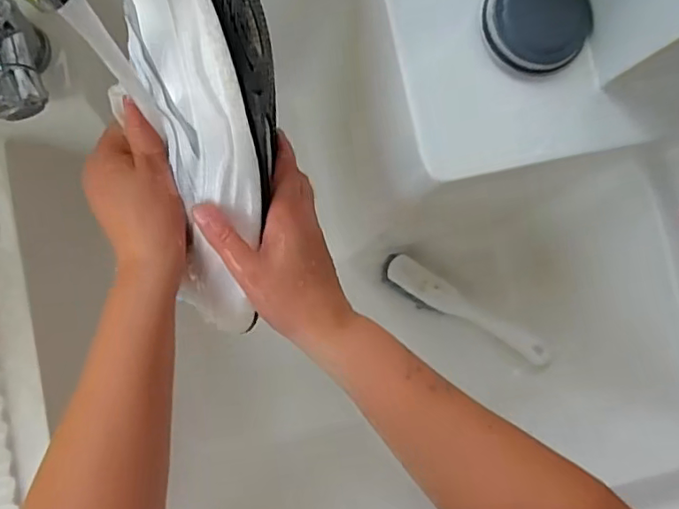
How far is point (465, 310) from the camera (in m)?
0.628
